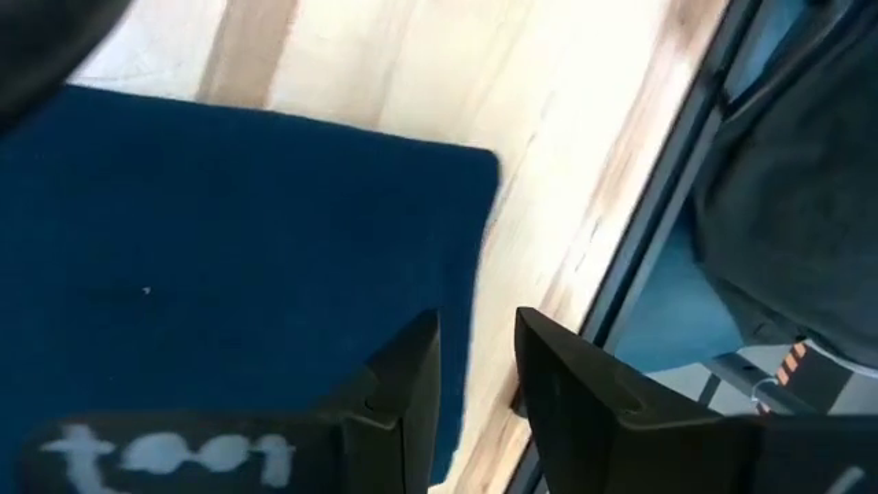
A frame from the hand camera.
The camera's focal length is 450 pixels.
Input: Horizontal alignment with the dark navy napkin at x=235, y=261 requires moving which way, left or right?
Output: Left.
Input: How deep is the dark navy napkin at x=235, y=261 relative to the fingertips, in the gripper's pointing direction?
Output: 14 mm.
